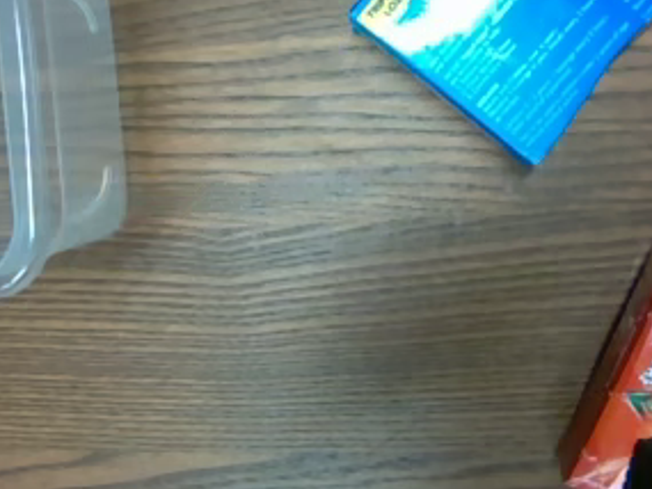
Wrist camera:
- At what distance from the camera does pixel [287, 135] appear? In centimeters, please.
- The camera is 28.7 cm from pixel [287, 135].
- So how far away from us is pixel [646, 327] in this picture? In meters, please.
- Maybe 0.245 m.
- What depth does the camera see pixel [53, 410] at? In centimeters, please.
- Roughly 30.8 cm.
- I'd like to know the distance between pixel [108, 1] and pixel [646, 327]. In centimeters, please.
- About 23.1 cm.
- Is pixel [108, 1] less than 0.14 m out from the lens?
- no
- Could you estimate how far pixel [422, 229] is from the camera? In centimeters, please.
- Pixel [422, 229] sits about 28.4 cm away.
